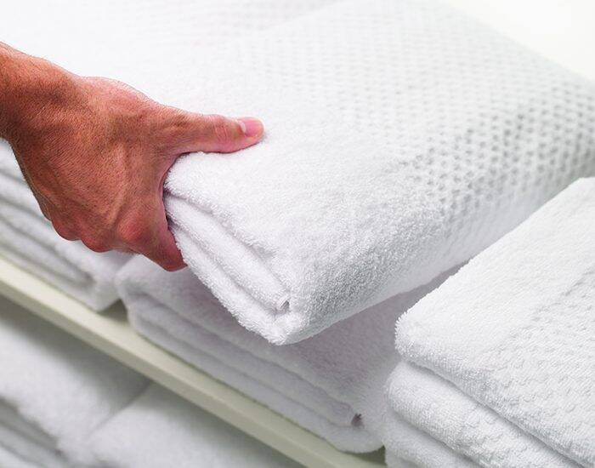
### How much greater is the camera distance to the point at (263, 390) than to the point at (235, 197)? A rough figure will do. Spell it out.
fourteen centimetres

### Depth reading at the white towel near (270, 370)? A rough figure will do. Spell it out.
ninety-nine centimetres

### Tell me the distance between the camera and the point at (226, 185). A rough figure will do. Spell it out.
eighty-eight centimetres

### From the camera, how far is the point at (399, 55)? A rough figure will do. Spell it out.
one hundred centimetres

